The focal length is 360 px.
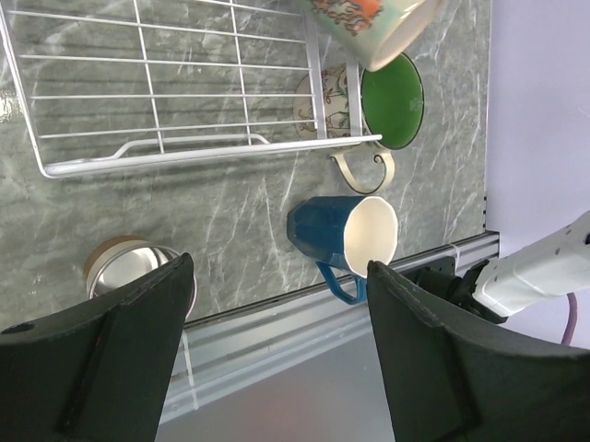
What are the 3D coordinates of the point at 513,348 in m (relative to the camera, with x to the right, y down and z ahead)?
(0.038, 0.022, 0.063)

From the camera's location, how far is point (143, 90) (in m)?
0.327

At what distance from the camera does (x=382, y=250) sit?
38.9 cm

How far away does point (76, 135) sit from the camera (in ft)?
0.983

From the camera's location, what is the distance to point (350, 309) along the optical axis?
0.523 meters

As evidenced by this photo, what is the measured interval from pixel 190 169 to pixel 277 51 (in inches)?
6.74

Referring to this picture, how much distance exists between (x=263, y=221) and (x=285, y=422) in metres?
0.270

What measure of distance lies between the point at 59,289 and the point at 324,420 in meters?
0.392

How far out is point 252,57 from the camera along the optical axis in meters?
0.387

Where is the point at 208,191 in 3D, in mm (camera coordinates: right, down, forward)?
(-88, -33, 375)

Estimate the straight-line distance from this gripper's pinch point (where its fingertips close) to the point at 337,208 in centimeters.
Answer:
21.9

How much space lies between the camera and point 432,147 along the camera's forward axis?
604 mm

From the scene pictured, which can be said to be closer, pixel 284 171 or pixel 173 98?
pixel 173 98

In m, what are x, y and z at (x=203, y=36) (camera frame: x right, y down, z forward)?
(-0.089, -0.185, 0.354)

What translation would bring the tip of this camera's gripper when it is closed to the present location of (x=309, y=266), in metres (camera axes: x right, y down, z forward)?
(0.026, 0.038, 0.319)

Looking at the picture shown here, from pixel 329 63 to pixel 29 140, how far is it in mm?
336

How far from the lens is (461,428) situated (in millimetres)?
70

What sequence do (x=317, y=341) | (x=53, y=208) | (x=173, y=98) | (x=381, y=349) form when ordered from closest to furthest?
(x=381, y=349) → (x=53, y=208) → (x=173, y=98) → (x=317, y=341)

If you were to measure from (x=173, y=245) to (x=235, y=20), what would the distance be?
24.0cm

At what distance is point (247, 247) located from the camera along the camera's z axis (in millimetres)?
410

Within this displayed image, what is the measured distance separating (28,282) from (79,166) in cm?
12.3

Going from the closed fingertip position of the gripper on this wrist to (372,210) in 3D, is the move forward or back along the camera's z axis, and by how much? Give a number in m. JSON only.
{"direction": "forward", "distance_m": 0.220}

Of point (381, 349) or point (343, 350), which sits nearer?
point (381, 349)

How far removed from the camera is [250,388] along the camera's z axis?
1.415ft

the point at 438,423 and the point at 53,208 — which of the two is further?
the point at 53,208

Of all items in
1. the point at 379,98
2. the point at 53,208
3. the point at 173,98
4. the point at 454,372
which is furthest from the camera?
the point at 379,98

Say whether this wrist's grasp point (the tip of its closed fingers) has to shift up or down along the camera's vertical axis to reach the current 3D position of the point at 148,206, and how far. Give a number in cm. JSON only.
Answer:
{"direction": "up", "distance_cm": 3.3}
